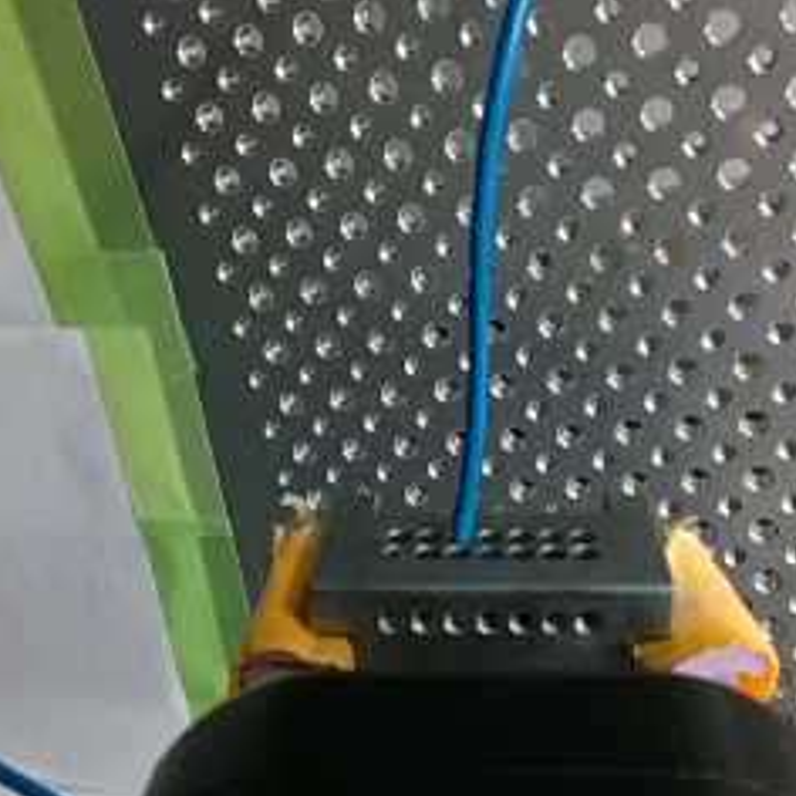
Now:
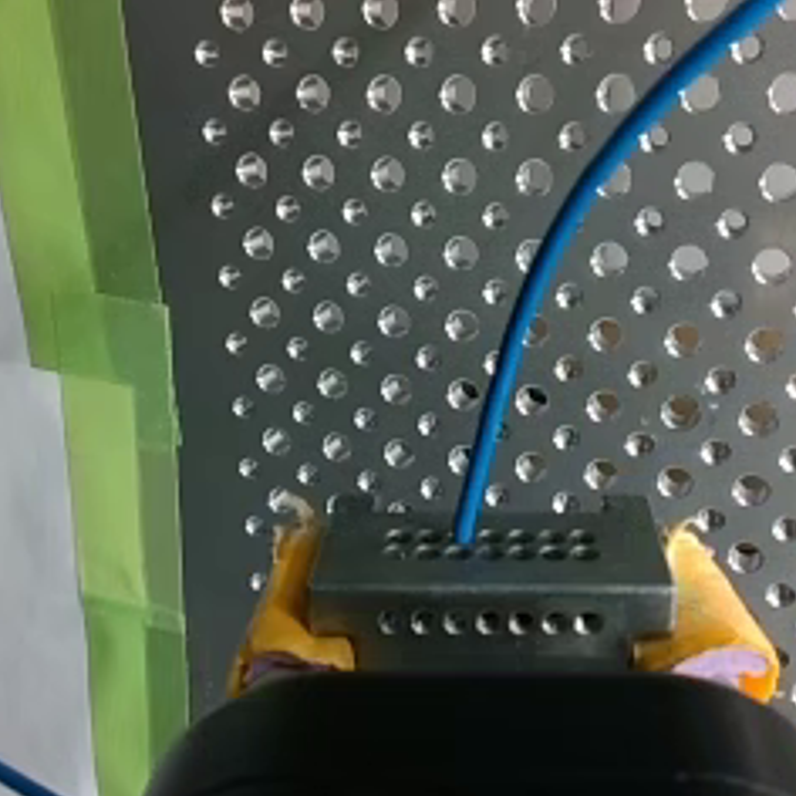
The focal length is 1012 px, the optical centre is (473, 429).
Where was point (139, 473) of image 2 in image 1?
[167, 403]
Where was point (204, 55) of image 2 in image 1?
[152, 26]
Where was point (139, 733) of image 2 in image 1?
[210, 633]
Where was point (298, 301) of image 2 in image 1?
[271, 225]
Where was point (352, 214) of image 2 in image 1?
[301, 138]
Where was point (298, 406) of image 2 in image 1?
[288, 317]
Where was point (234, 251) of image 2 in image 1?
[208, 191]
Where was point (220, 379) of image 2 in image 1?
[219, 307]
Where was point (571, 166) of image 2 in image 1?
[475, 61]
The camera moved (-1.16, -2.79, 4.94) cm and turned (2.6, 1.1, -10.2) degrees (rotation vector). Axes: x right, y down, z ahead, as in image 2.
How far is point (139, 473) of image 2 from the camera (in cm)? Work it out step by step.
In image 1: (167, 403)
Lens distortion: small
Corrected for the turn = (167, 403) rotated by (-2.6, -1.1, 10.2) degrees = (152, 393)
Disparity in y = 393 - 473 = -80 px
Pixels from centre = 393 - 429 = -36 px
Depth = (focal length * move down - pixels from centre * move ahead) / disparity = (1012 * (-2.79) - (-36) * 4.94) / (-80) = (-2823.48 - (-177.84)) / (-80) = -2645.64 / (-80) = 33.1 cm
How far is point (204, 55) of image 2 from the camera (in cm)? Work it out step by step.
In image 1: (152, 26)
Lens distortion: small
Corrected for the turn = (152, 26) rotated by (-2.6, -1.1, 10.2) degrees = (208, 25)
Disparity in y = 25 - 55 = -30 px
Pixels from centre = 25 - 429 = -404 px
Depth = (focal length * move down - pixels from centre * move ahead) / disparity = (1012 * (-2.79) - (-404) * 4.94) / (-30) = (-2823.48 - (-1995.76)) / (-30) = -827.72 / (-30) = 27.6 cm
